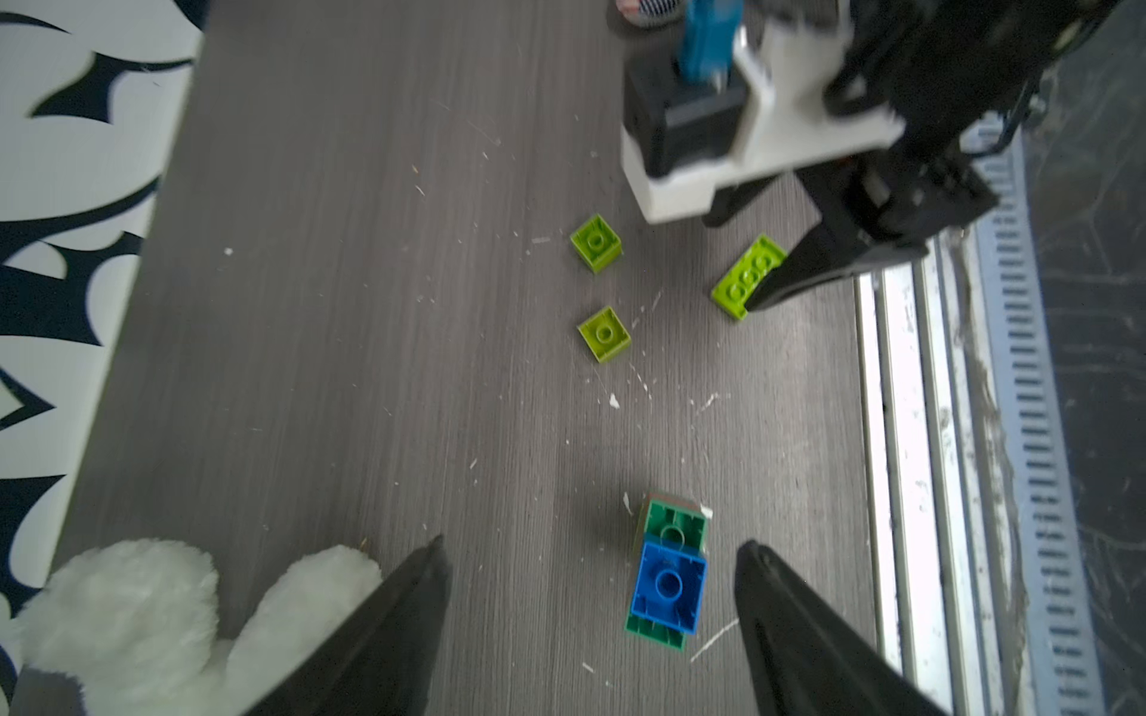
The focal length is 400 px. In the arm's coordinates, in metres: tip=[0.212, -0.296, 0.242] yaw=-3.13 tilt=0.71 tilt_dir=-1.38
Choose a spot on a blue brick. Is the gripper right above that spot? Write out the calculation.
Blue brick: at (674, 568)
Going straight down, the gripper lands at: (627, 483)
Error right in the picture ≈ 0.028 m
Error up in the picture ≈ -0.028 m
Picture right, in the arm's axes = (cos(yaw), sin(yaw)) = (cos(-3.13), sin(-3.13)) = (-1.000, -0.012)
Picture up, in the arm's axes = (-sin(yaw), cos(yaw)) = (0.012, -1.000)
Move = error right · picture right + error up · picture up = 0.028 · (-1.000, -0.012) + (-0.028) · (0.012, -1.000) = (-0.028, 0.028) m
New position = tip + move = (0.212, -0.296) + (-0.028, 0.028) = (0.184, -0.268) m
Distance to move = √((-0.028)² + 0.028²) = 0.040 m
Lined up (within 0.02 m)? 0.040 ≥ 0.02, so no
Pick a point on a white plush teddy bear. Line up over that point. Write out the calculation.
White plush teddy bear: at (117, 625)
Going straight down, the gripper lands at: (627, 483)
Error right in the picture ≈ -0.283 m
Error up in the picture ≈ -0.065 m
Picture right, in the arm's axes = (cos(yaw), sin(yaw)) = (cos(-3.13), sin(-3.13)) = (-1.000, -0.012)
Picture up, in the arm's axes = (-sin(yaw), cos(yaw)) = (0.012, -1.000)
Move = error right · picture right + error up · picture up = -0.283 · (-1.000, -0.012) + (-0.065) · (0.012, -1.000) = (0.282, 0.068) m
New position = tip + move = (0.212, -0.296) + (0.282, 0.068) = (0.494, -0.228) m
Distance to move = √(0.282² + 0.068²) = 0.290 m
Lined up before the move (within 0.02 m)? 0.290 ≥ 0.02, so no
